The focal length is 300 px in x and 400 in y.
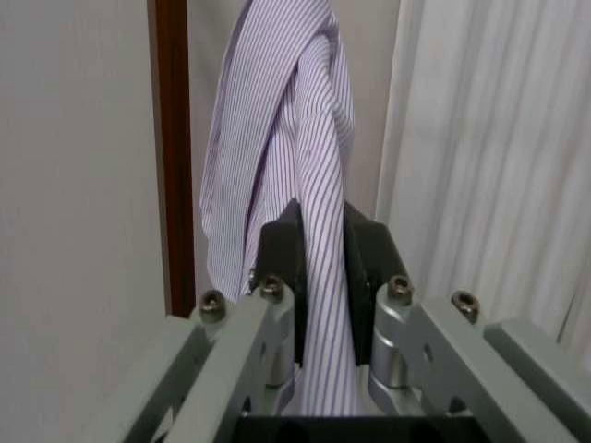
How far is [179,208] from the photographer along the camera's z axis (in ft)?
1.344

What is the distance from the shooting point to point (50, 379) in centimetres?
42.6

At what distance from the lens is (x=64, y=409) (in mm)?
439

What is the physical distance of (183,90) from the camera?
38.8cm

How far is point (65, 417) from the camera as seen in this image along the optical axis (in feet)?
1.450

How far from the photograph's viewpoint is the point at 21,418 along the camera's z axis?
41.9cm

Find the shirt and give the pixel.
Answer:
(295, 165)

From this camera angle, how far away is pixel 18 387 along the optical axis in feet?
1.349

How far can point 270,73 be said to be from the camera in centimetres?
16.0
